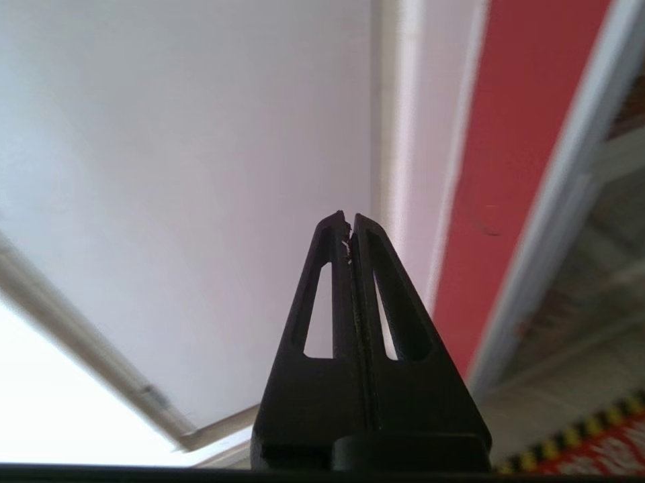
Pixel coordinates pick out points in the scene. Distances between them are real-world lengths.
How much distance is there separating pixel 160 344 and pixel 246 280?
0.196 metres

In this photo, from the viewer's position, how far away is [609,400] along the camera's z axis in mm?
1220

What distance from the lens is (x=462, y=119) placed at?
0.638m

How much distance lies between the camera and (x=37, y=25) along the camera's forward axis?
0.384 m

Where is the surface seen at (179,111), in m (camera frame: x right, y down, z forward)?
(-0.163, -0.149, 0.493)

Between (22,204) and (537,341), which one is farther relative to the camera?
(537,341)

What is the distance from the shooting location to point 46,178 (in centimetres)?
47.8

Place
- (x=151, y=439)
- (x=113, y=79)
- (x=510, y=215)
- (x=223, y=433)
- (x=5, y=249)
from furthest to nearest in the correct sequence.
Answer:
(x=223, y=433)
(x=151, y=439)
(x=510, y=215)
(x=5, y=249)
(x=113, y=79)

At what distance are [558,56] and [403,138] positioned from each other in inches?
9.08

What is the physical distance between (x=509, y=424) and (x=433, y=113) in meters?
0.969

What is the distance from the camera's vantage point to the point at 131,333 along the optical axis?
0.708 metres

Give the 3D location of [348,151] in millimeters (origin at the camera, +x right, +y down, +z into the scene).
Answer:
(37, -132, 640)

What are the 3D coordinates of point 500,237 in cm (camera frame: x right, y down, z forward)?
(27.1, -0.7, 67.1)

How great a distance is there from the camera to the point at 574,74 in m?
0.450

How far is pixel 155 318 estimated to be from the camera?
0.707m

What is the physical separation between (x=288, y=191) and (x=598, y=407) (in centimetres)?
112.7

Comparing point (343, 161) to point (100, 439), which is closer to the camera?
point (343, 161)

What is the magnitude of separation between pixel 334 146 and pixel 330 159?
0.068 feet

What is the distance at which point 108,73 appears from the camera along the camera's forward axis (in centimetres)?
43.6

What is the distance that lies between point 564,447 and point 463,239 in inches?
30.63

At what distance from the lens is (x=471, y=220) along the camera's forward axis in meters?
0.728

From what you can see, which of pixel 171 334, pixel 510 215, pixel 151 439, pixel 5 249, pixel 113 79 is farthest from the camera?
pixel 151 439
